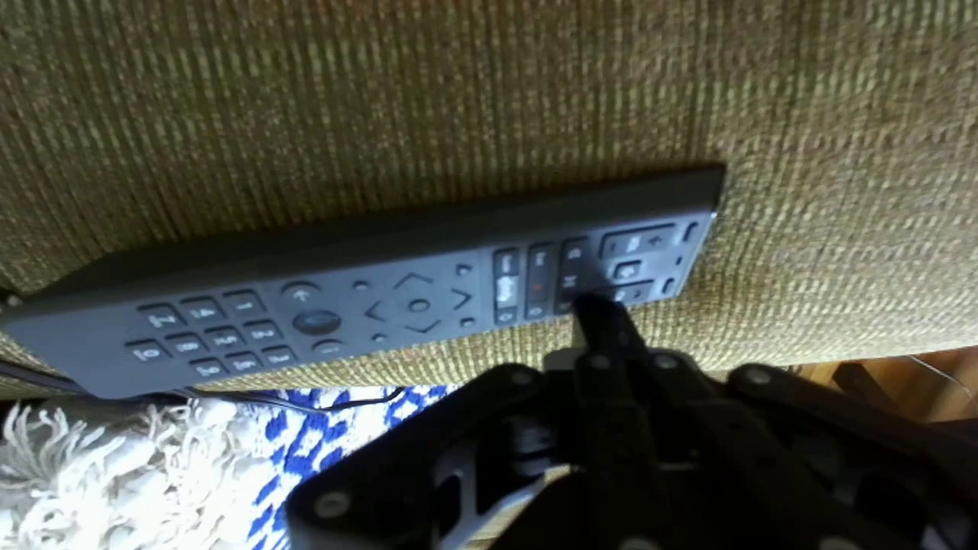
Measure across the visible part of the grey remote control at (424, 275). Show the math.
Physical size: about 17.1 cm
Opposite edges: (18, 344), (710, 228)
Size in pixels = sqrt((710 - 18)^2 + (344 - 228)^2) = 702 px
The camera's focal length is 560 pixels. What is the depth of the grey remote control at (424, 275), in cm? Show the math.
Depth = focal length * physical size / size in pixels = 560 * 17.1 / 702 = 13.6 cm
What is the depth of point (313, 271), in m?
0.135
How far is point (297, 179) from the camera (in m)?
0.143
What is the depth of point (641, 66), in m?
0.135
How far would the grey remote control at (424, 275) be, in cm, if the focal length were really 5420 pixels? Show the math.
Depth = focal length * physical size / size in pixels = 5420 * 17.1 / 702 = 132.0 cm
